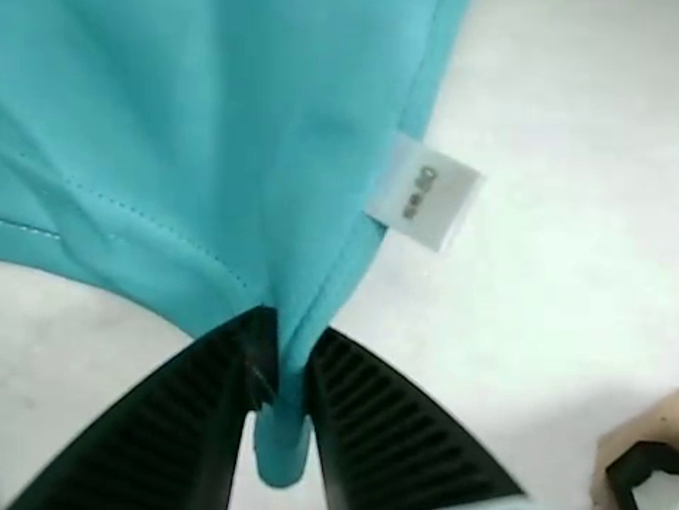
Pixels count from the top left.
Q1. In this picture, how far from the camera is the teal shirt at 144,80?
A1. About 135 mm

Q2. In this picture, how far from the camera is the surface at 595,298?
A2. About 159 mm

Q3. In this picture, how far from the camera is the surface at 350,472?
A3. About 91 mm

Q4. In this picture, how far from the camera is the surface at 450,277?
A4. About 157 mm

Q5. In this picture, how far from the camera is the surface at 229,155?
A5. About 139 mm

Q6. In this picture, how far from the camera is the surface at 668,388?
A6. About 171 mm

